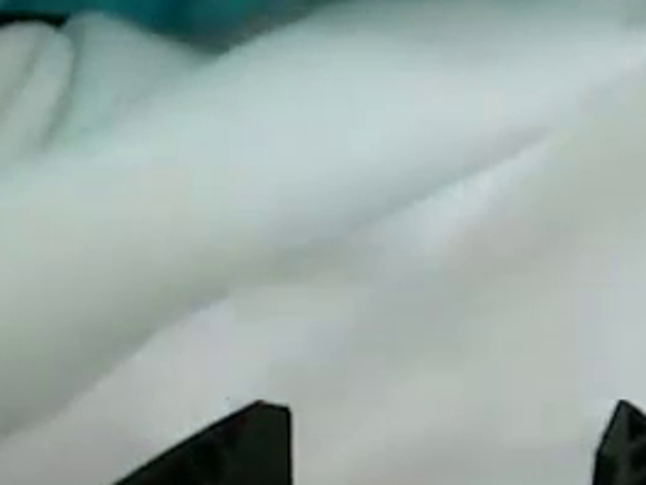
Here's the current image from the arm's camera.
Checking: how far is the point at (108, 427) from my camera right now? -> ~21.1 cm
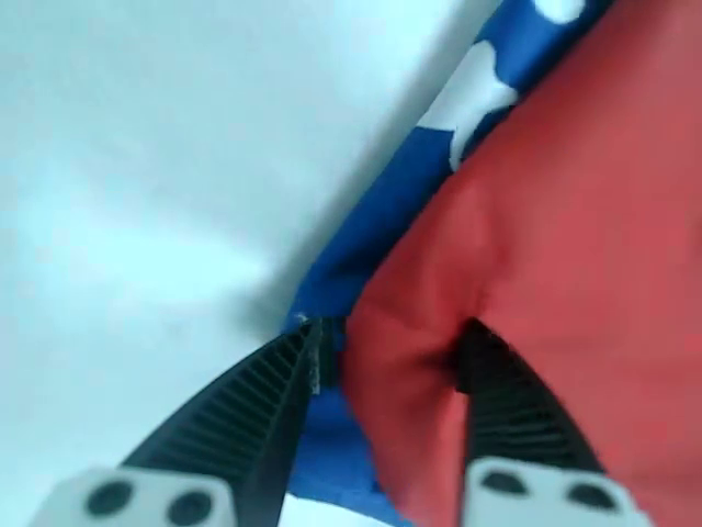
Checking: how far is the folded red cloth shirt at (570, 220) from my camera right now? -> ~12.7 cm
